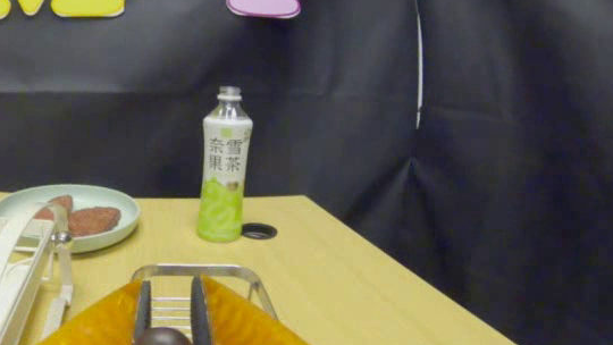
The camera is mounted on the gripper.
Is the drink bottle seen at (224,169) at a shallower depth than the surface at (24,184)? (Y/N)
Y
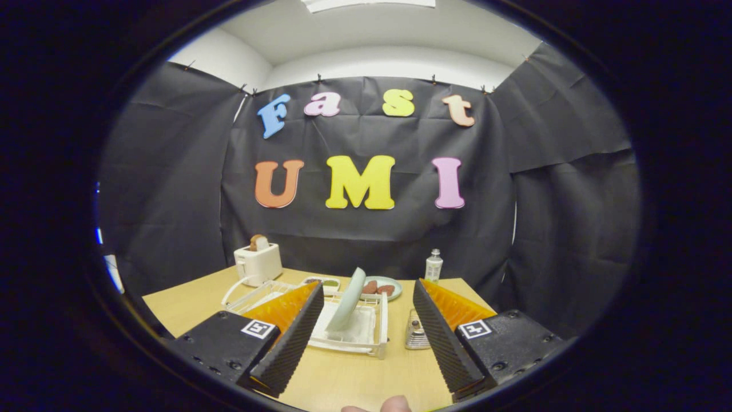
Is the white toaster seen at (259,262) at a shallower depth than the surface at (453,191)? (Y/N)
Y
